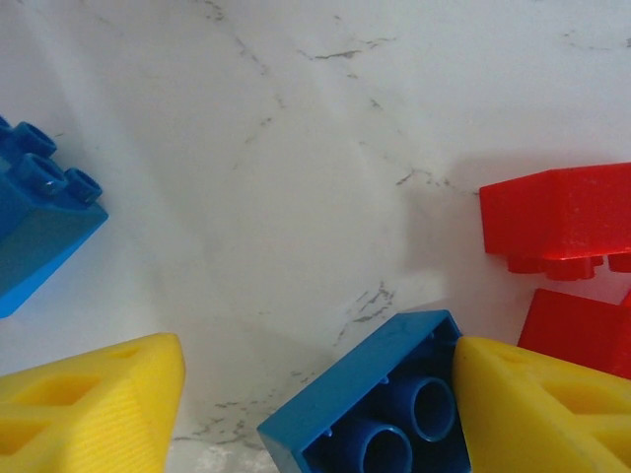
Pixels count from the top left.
depth from camera for the spot at pixel (50, 163)
In metres, please. Around 0.085 m.
What depth does the camera see the spot at pixel (219, 212) at (metres)? Around 0.106 m.
What's the depth to the spot at pixel (562, 16) (metres)? Around 0.112 m.
If I'm looking through this camera, how far away is the spot at pixel (416, 272) (metres)? Around 0.110 m.
Measure the straight-line distance from the spot at pixel (291, 332) to the spot at pixel (471, 268). In metres, please. Around 0.055 m.
